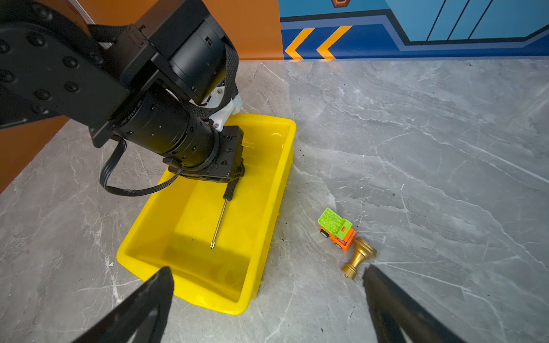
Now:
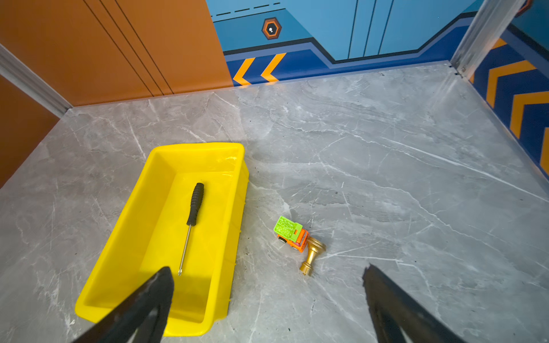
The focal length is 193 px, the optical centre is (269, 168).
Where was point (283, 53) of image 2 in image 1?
[348, 26]
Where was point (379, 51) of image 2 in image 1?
[471, 35]
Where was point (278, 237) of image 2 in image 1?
[319, 230]
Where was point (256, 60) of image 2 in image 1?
[315, 31]
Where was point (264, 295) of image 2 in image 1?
[298, 288]
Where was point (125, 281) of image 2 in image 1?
[161, 239]
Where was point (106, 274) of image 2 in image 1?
[146, 229]
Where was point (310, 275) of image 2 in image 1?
[353, 279]
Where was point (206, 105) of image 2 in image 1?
[253, 76]
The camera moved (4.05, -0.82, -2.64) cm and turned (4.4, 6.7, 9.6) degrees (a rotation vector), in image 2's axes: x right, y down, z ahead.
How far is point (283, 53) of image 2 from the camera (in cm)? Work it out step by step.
Same point in image 1: (348, 26)
Lens distortion: small, but non-square pixels can throw off triangulation
Depth by eye ≈ 50.0 cm
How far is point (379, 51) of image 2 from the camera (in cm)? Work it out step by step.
Same point in image 1: (471, 35)
Lens distortion: small, but non-square pixels can throw off triangulation
Depth by eye ≈ 48.0 cm
